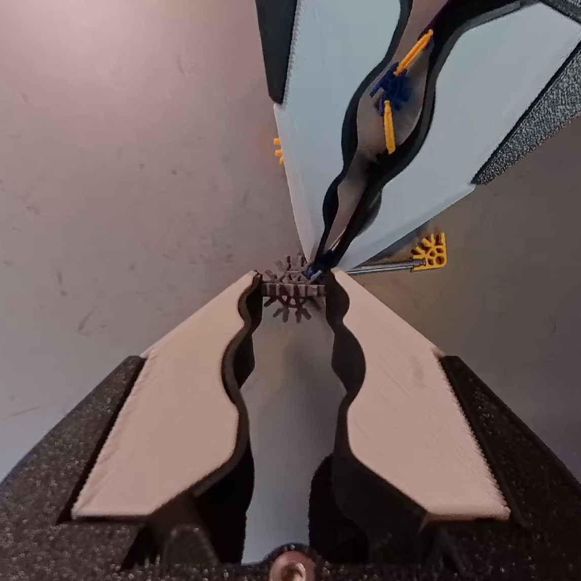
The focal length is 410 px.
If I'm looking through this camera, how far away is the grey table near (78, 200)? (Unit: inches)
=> 7.1
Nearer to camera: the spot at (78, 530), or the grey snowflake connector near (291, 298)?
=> spot at (78, 530)
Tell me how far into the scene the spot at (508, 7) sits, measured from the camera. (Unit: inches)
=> 3.6
